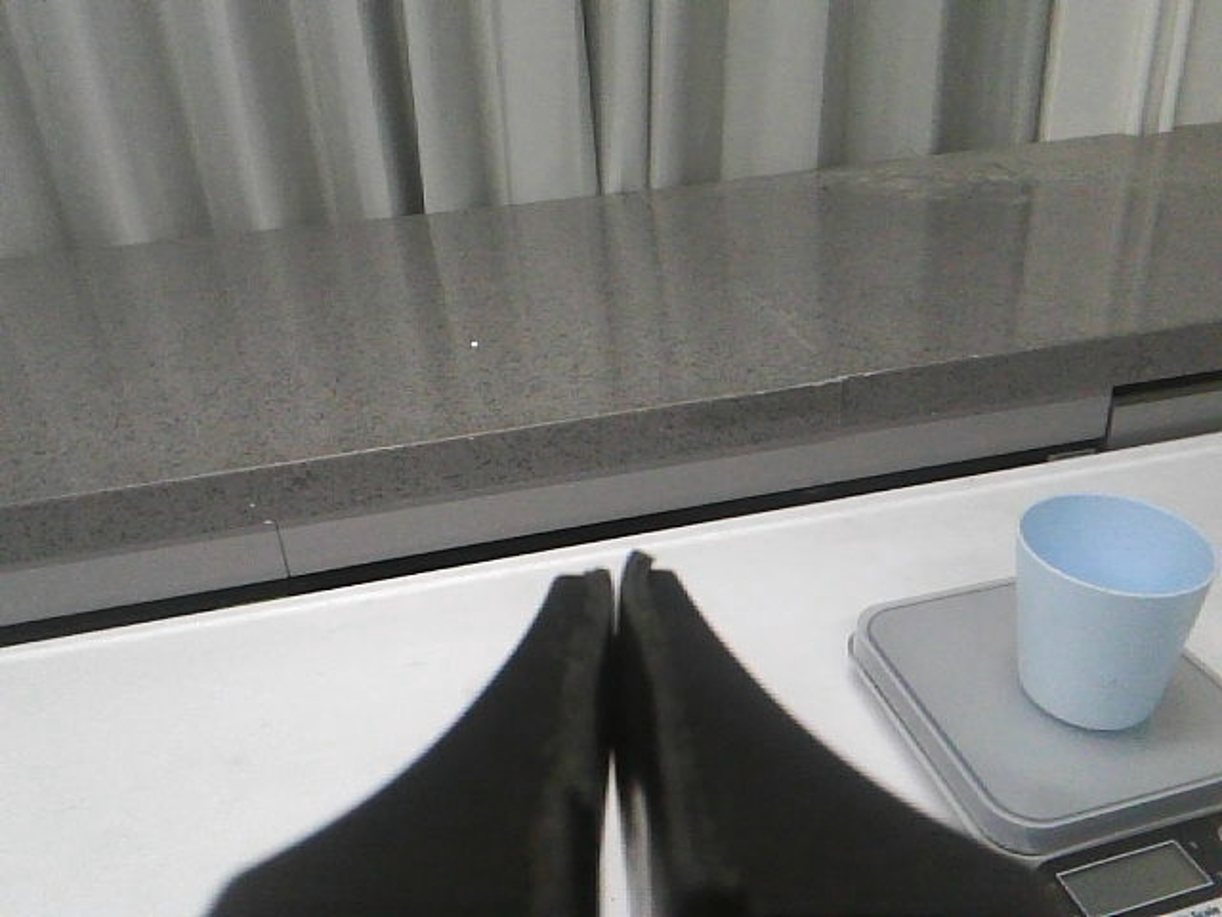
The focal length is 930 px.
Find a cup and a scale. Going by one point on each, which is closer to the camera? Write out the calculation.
Cup: at (1117, 564), depth: about 42.1 cm
Scale: at (1114, 812), depth: about 37.9 cm
Comparison: 37.9 < 42.1
Answer: scale
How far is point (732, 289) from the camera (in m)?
0.796
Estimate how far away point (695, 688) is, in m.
0.087
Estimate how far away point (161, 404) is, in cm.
65.7
